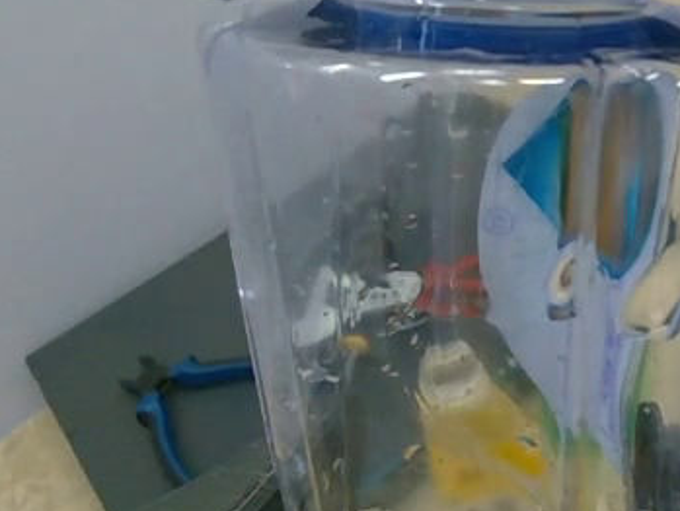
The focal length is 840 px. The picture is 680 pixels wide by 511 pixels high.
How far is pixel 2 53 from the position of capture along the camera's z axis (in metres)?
0.623

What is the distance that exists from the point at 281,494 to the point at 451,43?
5.7 centimetres

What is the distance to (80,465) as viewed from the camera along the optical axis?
0.633 m

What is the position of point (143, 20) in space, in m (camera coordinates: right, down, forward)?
(-0.137, -0.170, 0.662)

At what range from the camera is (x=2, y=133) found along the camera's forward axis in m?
0.644

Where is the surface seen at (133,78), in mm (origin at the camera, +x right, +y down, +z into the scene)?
(-146, -130, 677)

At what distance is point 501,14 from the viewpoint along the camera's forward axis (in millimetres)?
73

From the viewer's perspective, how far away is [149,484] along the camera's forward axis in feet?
1.958

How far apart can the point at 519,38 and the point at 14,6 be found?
602 mm

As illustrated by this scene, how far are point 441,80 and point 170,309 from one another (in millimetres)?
657

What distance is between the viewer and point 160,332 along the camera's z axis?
695mm

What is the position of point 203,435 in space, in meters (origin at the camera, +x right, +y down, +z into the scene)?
(-0.089, 0.125, 0.614)

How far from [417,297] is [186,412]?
57.8 centimetres

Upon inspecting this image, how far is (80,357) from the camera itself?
704mm

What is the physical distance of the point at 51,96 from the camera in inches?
25.60

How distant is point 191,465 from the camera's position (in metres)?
0.600
